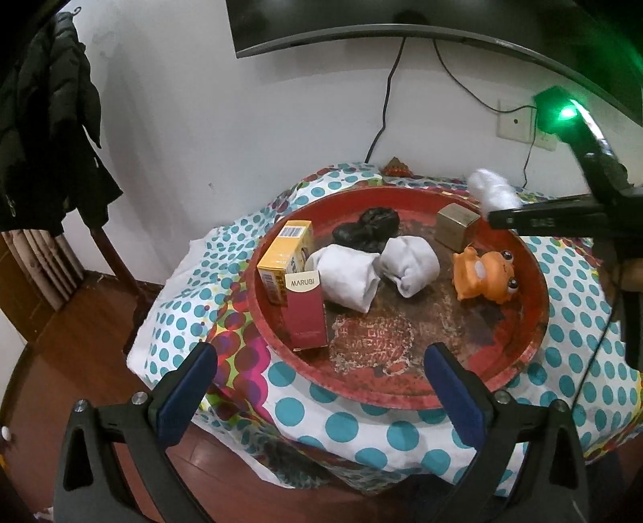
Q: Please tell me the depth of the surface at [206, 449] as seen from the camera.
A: 0.639 metres
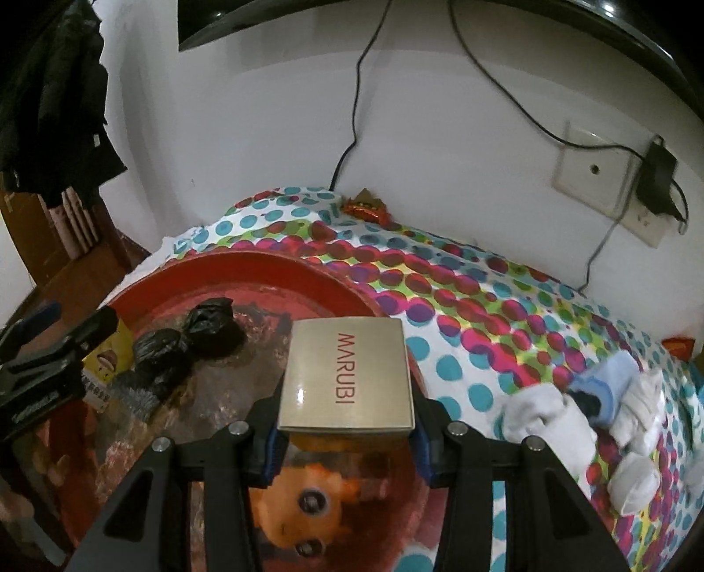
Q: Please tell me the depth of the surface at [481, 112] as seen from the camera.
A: 0.209 metres
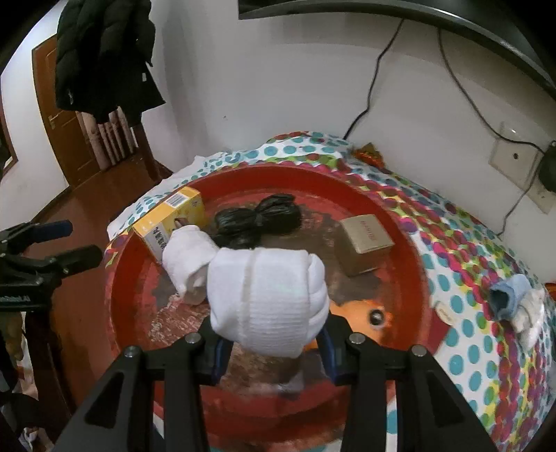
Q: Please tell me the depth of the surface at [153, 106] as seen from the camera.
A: 0.673 metres
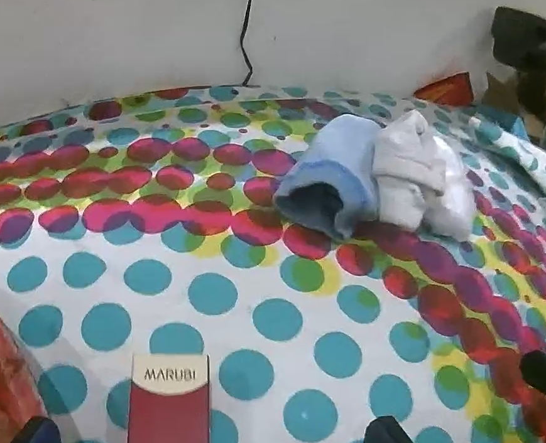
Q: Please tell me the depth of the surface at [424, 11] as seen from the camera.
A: 0.347 metres
